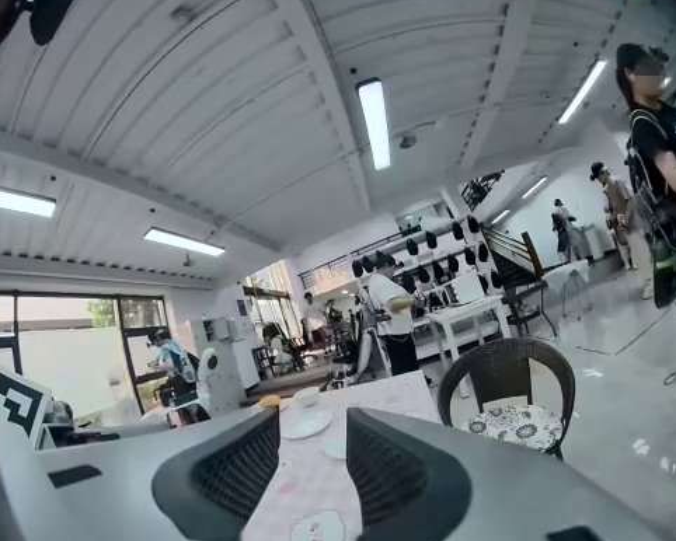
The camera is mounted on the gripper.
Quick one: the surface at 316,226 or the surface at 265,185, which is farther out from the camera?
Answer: The surface at 316,226
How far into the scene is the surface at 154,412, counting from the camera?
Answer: Approximately 118 cm
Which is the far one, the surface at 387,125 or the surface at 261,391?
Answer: The surface at 261,391
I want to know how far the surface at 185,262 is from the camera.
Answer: Approximately 273 cm
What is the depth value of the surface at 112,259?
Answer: Approximately 224 cm
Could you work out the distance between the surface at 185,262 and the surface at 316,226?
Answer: Approximately 252 cm
